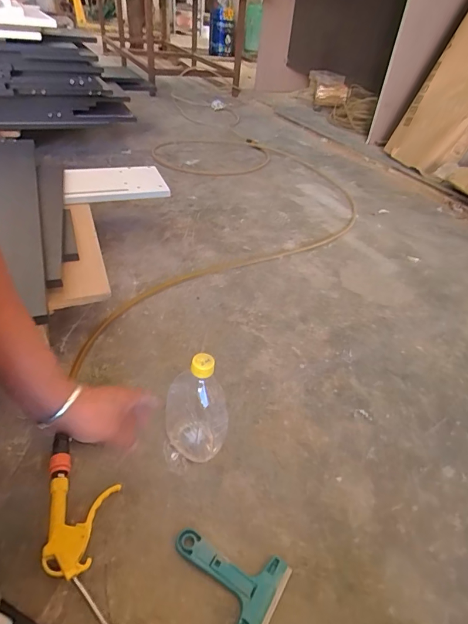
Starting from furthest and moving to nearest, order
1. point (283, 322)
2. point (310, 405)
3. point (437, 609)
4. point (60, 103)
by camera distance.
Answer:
point (60, 103) → point (283, 322) → point (310, 405) → point (437, 609)

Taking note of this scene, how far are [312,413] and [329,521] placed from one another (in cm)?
18.1

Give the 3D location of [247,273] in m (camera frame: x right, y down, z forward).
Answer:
(0.036, -0.105, 0.994)

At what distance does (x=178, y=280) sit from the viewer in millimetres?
946

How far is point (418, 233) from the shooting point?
128.6 cm

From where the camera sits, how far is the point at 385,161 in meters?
1.763

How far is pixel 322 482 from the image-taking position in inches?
22.47

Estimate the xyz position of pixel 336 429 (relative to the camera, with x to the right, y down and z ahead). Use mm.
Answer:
(180, 206, 645)

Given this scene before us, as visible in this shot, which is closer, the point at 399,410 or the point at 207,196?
the point at 399,410

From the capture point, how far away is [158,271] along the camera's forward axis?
96.2 centimetres

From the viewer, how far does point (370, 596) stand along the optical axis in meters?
0.463

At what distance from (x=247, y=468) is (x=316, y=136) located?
6.533 ft

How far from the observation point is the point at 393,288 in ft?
3.336

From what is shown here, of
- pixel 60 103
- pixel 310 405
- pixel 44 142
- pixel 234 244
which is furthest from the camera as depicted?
pixel 44 142

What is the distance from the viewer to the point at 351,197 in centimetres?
145.2

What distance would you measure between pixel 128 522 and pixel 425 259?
107.9 cm

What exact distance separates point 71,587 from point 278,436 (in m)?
0.348

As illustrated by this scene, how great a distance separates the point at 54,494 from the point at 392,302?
0.840m

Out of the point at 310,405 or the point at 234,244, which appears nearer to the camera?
the point at 310,405

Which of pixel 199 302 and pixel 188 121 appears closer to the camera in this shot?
pixel 199 302

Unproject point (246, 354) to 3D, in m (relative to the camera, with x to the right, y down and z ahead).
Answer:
(0.026, 0.088, 0.759)

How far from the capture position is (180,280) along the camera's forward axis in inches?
37.26

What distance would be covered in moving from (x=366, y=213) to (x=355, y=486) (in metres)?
1.092
